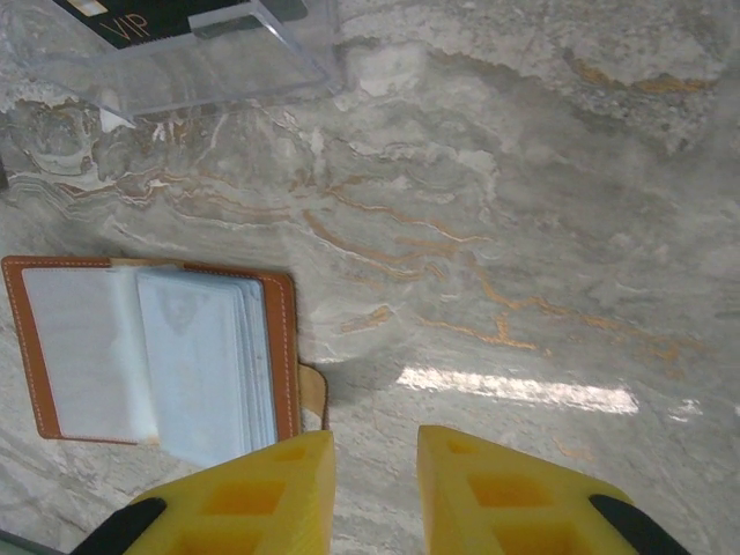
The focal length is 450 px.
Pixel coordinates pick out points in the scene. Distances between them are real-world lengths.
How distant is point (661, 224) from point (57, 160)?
266mm

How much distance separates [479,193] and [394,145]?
0.034m

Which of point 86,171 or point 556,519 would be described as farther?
point 86,171

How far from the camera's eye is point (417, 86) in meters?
0.150

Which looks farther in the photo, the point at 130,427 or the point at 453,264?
the point at 130,427

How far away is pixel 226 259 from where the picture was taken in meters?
0.201

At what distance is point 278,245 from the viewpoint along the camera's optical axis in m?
0.188

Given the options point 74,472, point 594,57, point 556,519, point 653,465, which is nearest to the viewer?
point 556,519

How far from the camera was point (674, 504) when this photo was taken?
0.154m

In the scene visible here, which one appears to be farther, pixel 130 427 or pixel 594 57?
pixel 130 427

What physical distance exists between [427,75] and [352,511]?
0.190m

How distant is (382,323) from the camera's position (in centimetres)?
17.9

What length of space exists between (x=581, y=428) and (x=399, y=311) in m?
0.077

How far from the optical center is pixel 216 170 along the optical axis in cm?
19.0

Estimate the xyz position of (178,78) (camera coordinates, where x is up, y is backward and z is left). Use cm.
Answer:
(8.2, -18.3, 7.9)

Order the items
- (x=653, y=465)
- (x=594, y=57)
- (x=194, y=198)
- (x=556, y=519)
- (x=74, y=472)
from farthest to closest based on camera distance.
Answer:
(x=74, y=472)
(x=194, y=198)
(x=653, y=465)
(x=594, y=57)
(x=556, y=519)

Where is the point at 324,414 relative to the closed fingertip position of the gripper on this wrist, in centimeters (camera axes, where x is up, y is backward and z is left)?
(-2.5, -10.7, 2.2)

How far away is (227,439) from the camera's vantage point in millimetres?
213

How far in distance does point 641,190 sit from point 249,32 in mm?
144

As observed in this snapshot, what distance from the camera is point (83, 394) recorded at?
0.239 metres

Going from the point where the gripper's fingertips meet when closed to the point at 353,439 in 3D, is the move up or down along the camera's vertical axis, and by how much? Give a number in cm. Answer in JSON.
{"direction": "down", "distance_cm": 3.7}

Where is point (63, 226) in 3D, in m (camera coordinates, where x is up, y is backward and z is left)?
(0.028, -0.237, 0.164)

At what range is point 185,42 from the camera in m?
0.173

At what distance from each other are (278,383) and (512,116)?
0.144 metres

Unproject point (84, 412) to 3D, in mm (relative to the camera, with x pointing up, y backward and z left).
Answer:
(-72, -242, 155)

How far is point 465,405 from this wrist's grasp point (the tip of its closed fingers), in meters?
0.090

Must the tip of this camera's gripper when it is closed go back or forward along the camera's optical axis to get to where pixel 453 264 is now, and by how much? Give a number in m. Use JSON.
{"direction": "forward", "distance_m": 0.068}
